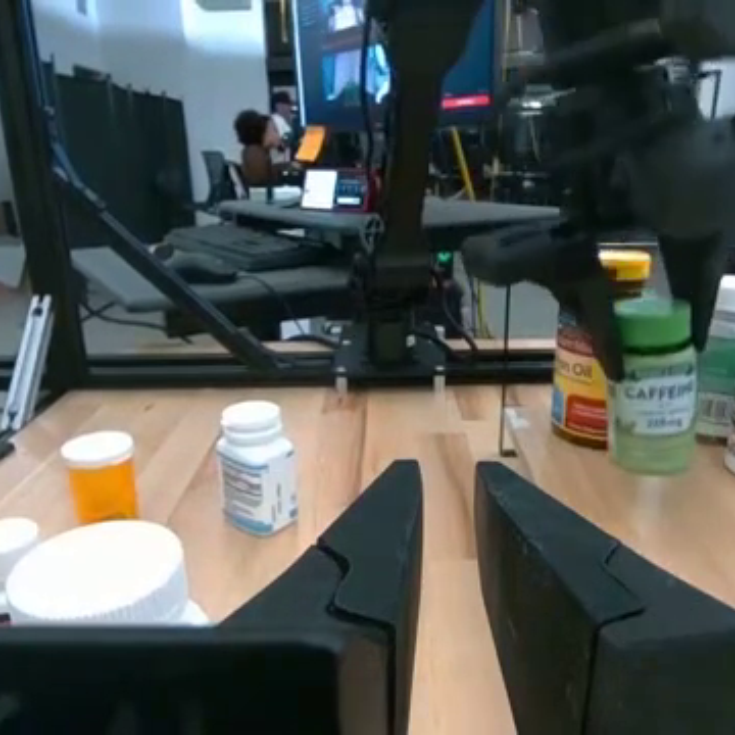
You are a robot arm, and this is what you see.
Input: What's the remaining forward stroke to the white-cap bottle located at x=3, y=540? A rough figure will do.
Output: Roughly 18 cm.
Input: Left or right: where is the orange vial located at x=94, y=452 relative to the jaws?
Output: I'm going with left.
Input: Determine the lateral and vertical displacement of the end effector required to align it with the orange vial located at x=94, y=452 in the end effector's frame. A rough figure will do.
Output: It's 21 cm left and 15 cm down in the gripper's frame.
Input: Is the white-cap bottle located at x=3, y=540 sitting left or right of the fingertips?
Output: From what I can see, left.
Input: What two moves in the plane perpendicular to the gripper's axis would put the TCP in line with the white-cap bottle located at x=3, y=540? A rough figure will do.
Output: Move 21 cm left and 14 cm down.
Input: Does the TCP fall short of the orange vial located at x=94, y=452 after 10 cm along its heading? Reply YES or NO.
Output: YES
